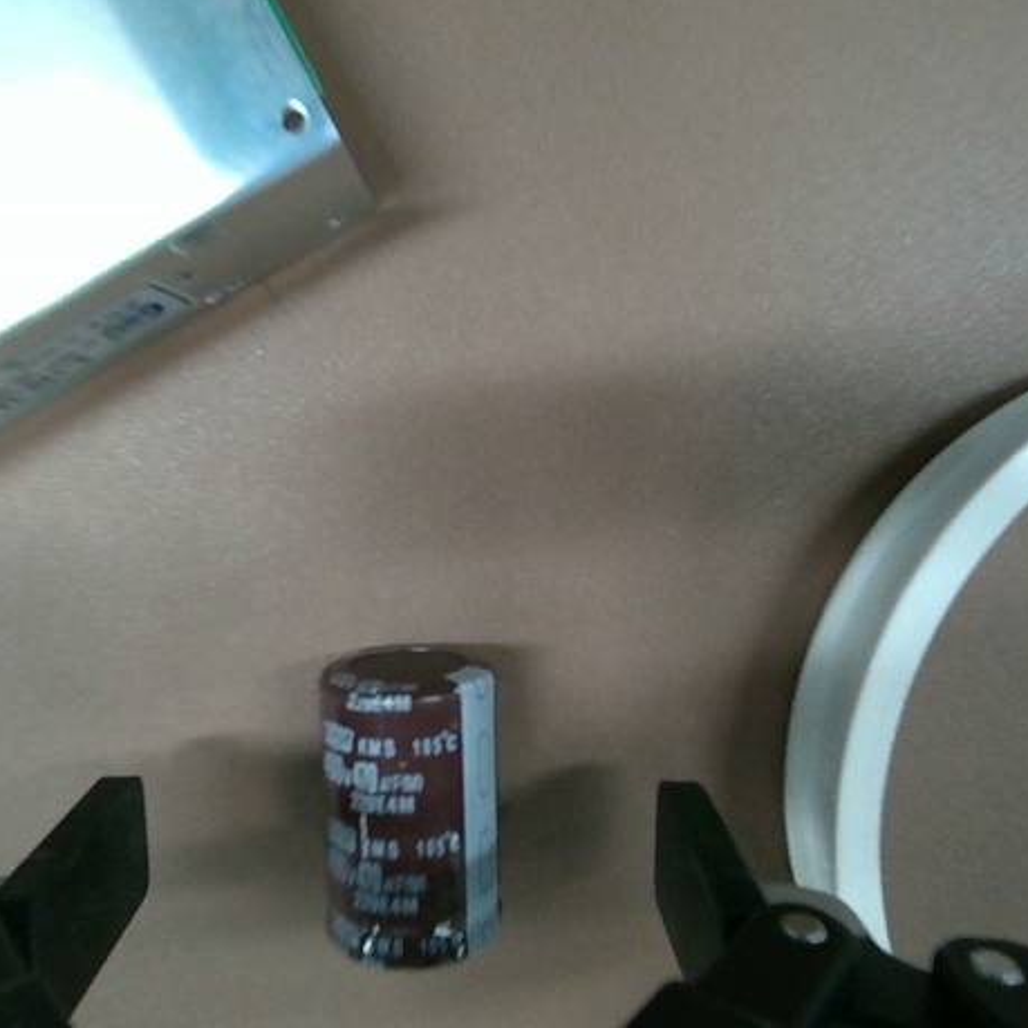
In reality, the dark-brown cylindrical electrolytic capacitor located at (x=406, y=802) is 2.7 cm wide.
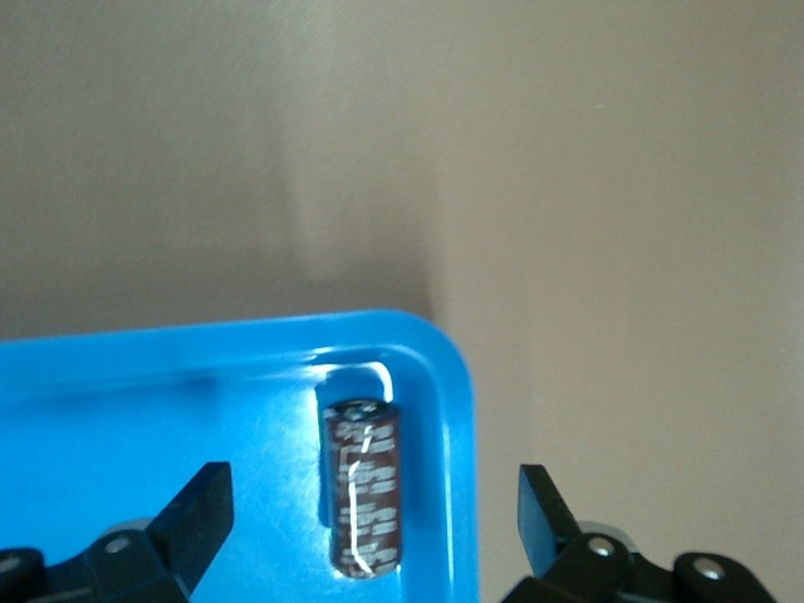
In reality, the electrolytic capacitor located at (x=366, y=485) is 2.6 cm wide.
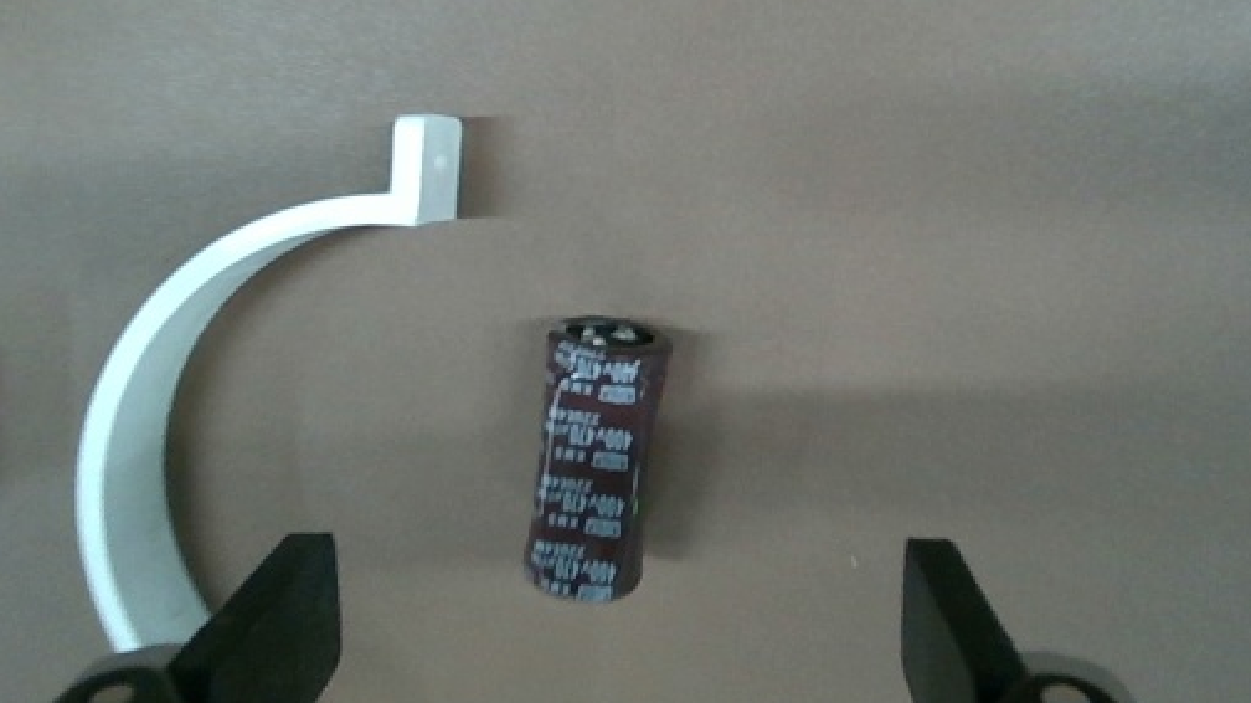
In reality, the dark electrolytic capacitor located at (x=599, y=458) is 2.4 cm wide.
